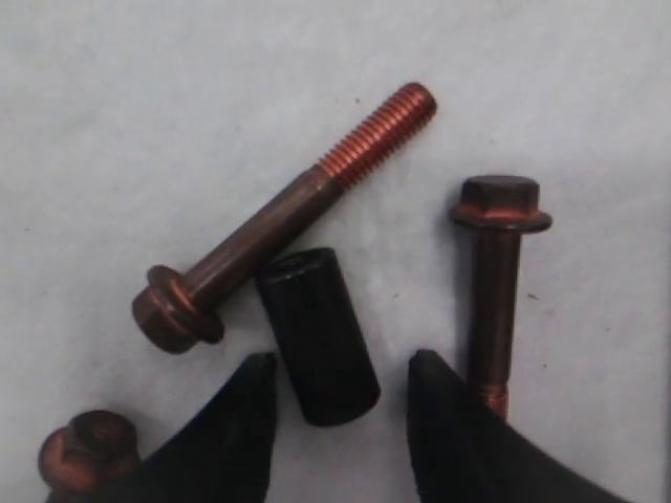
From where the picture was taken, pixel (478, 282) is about 117 millimeters away.
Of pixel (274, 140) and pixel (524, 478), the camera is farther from pixel (274, 140).
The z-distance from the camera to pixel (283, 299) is 107 millimeters.
